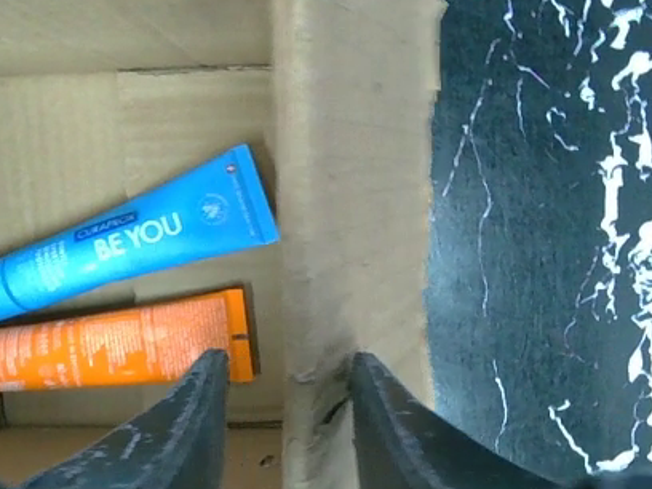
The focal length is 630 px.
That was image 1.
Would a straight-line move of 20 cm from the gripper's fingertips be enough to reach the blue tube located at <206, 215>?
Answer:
Yes
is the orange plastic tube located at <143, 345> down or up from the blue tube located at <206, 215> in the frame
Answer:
down
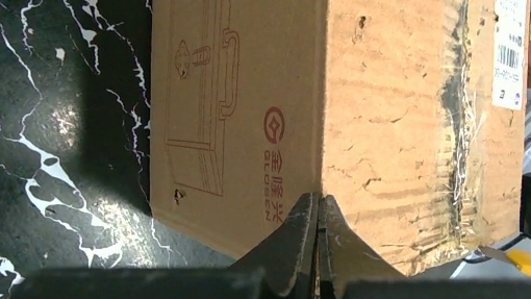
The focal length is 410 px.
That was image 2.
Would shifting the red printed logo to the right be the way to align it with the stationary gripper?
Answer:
Yes
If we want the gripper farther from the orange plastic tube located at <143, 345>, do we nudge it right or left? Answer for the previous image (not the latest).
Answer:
right
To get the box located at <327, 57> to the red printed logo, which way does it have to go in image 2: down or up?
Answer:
down
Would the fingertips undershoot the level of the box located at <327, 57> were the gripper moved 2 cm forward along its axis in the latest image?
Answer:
Yes
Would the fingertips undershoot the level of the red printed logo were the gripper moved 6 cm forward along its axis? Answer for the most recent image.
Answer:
No
